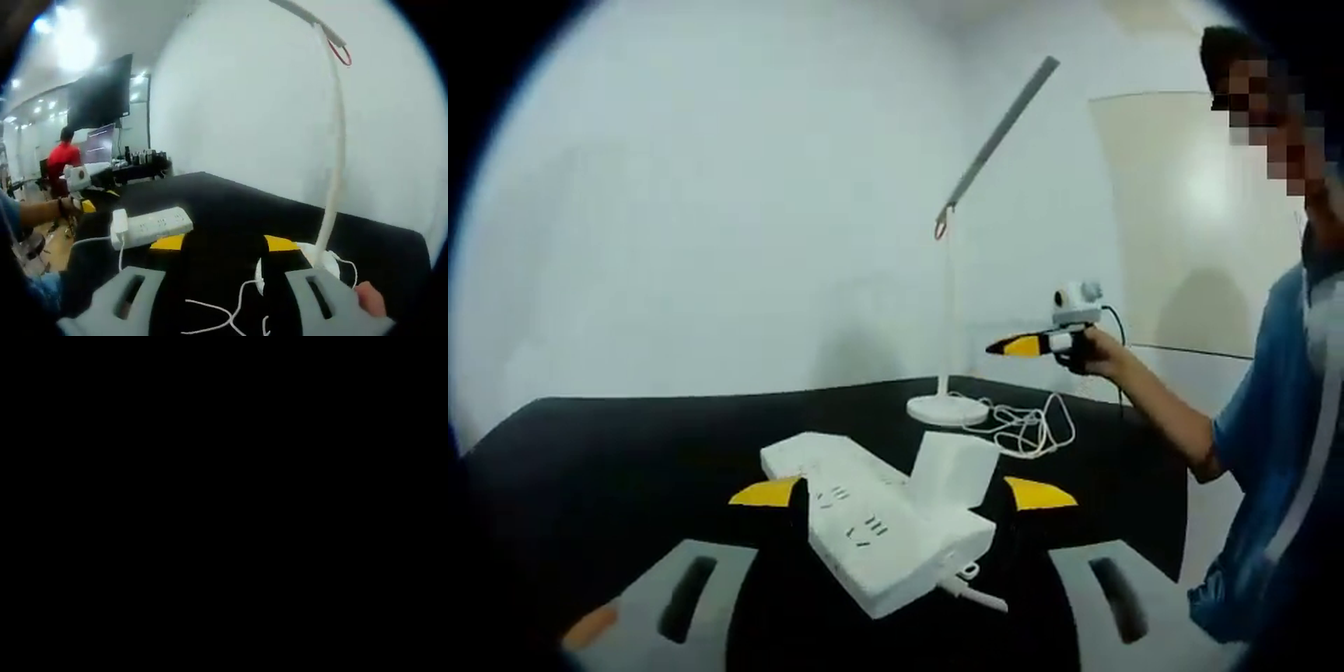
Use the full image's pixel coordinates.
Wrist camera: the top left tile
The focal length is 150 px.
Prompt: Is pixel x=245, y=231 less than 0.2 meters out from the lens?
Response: Nope

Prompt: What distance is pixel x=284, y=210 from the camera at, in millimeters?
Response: Its depth is about 407 millimeters.

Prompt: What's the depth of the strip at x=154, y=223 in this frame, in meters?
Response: That's 0.296 meters.

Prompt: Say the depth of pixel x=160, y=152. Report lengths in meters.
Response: Its depth is about 1.465 meters.

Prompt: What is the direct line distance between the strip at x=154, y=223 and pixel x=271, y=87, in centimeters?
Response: I'd say 58.0 centimeters.

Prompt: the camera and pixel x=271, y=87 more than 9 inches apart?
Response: Yep

